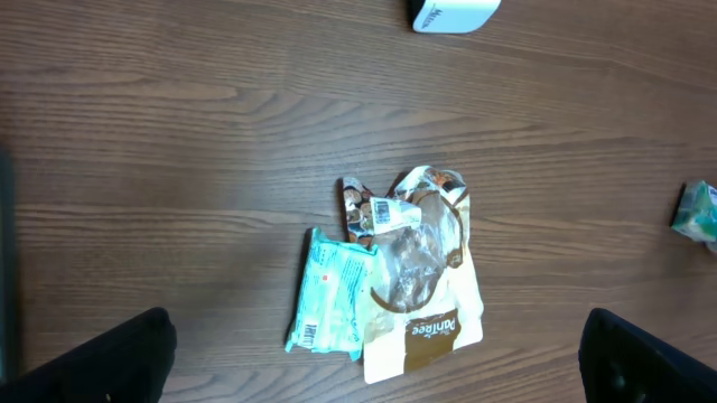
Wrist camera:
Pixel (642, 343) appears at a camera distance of 3in.
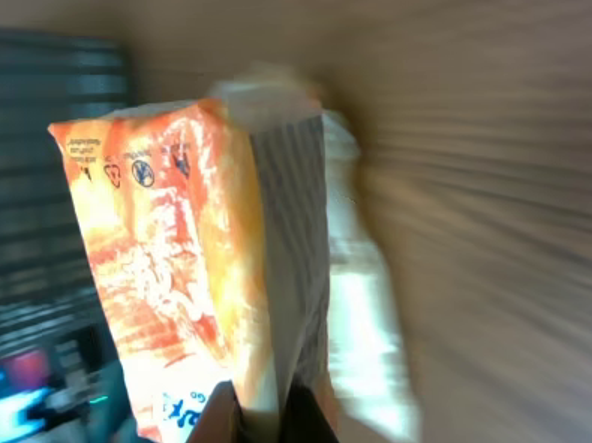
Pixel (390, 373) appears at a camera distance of 10in.
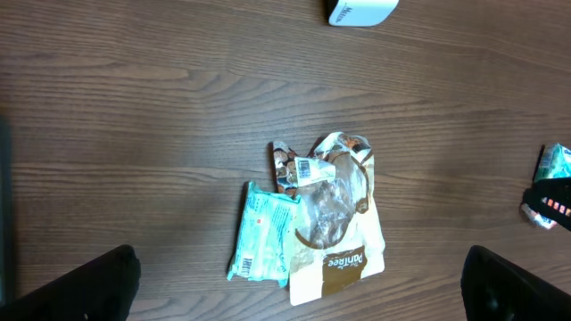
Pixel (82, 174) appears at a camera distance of 13in.
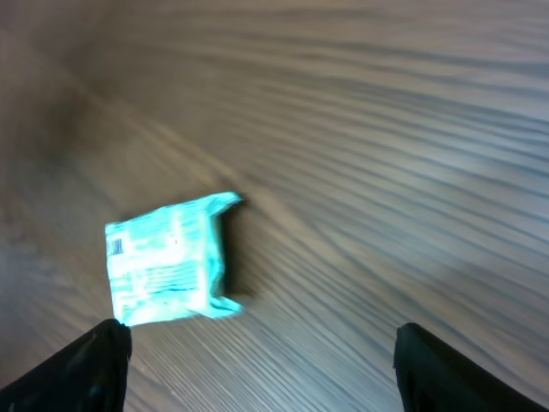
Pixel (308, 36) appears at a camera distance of 9in.
